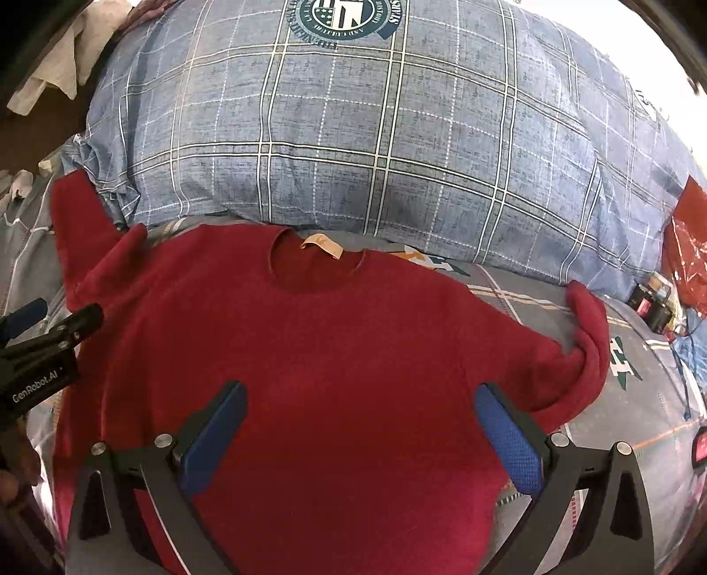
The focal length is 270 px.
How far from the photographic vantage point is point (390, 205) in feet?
1.133

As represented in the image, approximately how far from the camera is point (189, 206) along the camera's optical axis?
1.160ft

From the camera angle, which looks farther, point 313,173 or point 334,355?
point 313,173

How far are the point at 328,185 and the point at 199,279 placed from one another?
20.1cm

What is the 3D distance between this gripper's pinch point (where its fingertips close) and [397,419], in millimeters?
61

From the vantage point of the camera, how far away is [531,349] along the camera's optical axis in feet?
0.700

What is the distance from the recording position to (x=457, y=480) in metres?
0.140

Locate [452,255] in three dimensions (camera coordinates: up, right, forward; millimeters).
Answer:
(71, 134, 372)

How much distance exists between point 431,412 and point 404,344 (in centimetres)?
6.2

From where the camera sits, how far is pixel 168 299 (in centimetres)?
20.5

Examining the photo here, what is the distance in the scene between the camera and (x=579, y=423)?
0.203m

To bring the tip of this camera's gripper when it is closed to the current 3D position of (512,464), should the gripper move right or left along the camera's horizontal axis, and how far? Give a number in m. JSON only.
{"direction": "right", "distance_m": 0.051}

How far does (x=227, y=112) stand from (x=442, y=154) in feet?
0.997

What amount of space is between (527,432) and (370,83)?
1.266ft

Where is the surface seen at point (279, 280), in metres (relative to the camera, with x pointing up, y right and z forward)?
(0.024, -0.077, 0.256)

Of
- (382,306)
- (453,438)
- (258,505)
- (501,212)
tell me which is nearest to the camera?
(258,505)

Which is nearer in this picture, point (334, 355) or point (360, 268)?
point (334, 355)

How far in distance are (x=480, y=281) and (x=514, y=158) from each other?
0.607 feet

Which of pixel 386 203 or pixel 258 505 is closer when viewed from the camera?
pixel 258 505

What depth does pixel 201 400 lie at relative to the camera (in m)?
0.154

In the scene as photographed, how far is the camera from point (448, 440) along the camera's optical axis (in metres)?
0.160

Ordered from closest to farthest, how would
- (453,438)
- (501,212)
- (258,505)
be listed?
(258,505) < (453,438) < (501,212)

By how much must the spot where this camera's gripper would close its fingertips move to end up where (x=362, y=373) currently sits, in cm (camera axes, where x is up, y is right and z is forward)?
(-1.3, 0.2, 6.5)

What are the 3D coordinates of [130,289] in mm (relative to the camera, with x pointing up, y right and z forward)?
(16, -242, 212)

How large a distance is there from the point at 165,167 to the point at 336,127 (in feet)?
0.911

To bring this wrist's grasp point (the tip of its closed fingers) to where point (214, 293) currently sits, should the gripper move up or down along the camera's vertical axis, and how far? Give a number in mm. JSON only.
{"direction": "up", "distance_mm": 47}

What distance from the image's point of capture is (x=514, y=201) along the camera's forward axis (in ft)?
1.044
